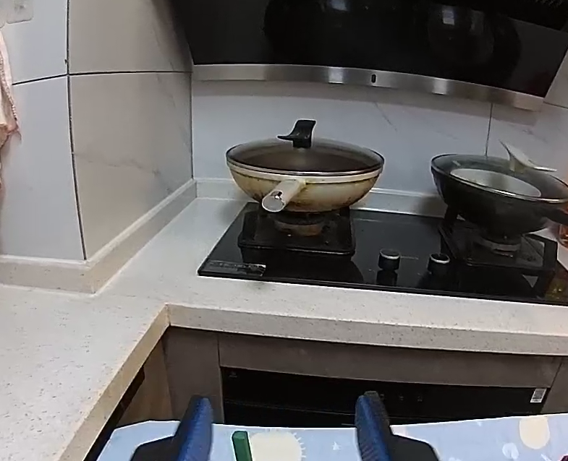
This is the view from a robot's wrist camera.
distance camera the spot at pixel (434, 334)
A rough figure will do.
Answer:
63 centimetres
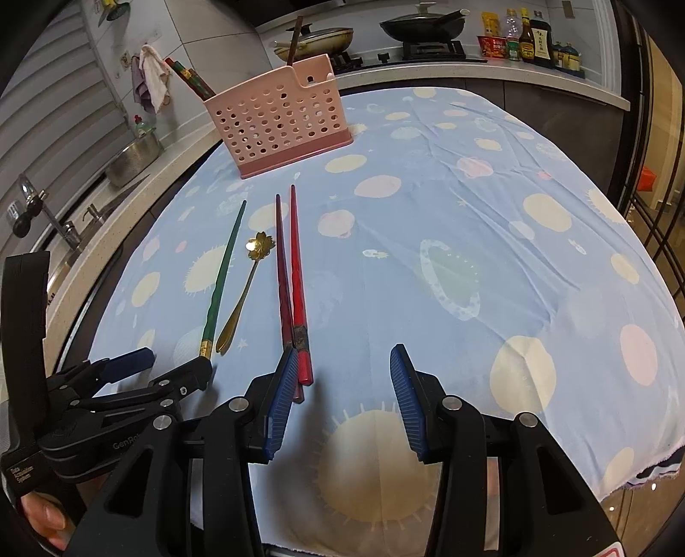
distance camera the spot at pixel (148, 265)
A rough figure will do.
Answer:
30 centimetres
